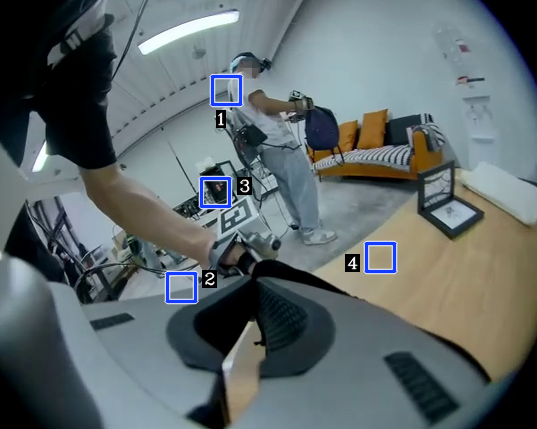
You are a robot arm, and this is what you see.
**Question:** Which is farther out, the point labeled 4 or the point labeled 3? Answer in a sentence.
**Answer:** The point labeled 3, it's more distant.

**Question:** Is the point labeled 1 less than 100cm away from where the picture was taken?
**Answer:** No.

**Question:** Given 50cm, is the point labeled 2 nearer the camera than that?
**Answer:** No.

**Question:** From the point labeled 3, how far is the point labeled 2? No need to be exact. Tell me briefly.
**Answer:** Best guess: 163cm.

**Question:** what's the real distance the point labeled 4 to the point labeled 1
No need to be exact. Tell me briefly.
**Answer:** About 349cm, straight-line.

